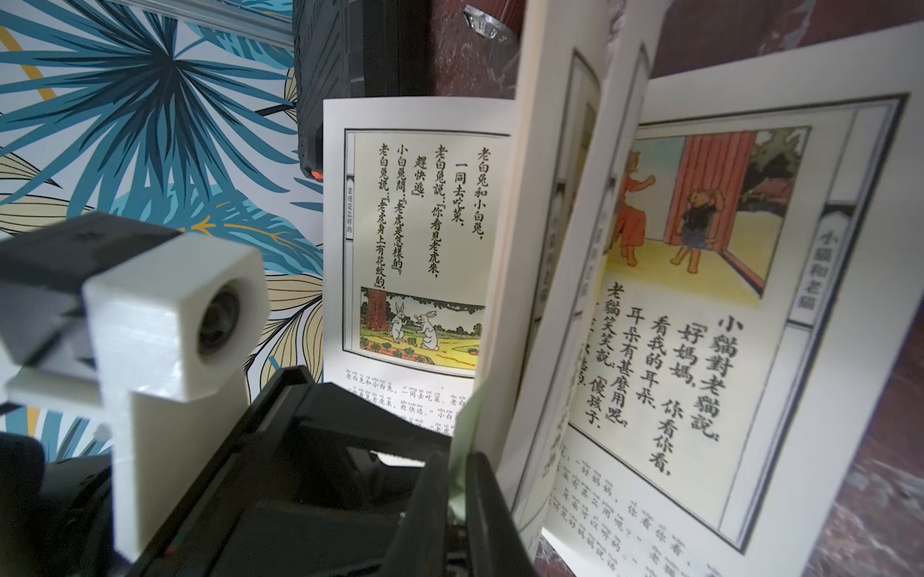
[INFO] range to the sticky note at column 463, row 425: 9 centimeters
